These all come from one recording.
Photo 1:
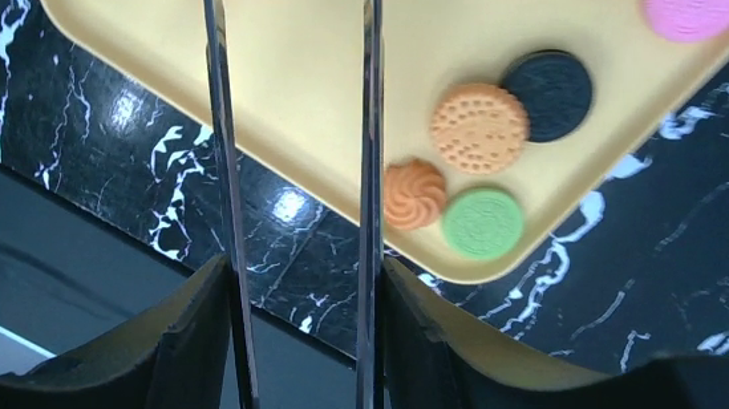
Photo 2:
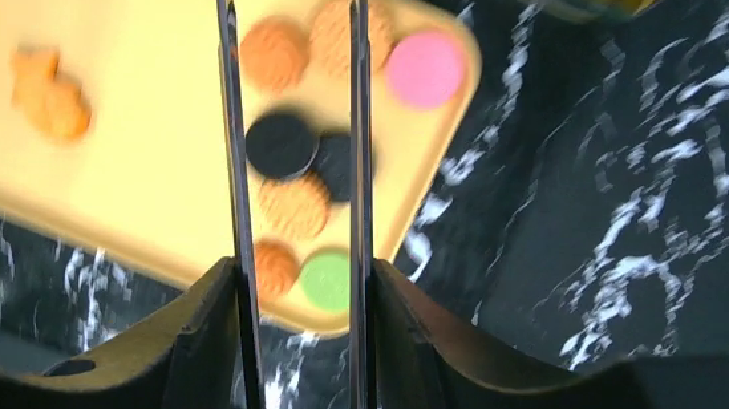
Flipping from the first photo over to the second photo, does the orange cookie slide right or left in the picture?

left

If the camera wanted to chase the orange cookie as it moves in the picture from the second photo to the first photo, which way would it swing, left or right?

right

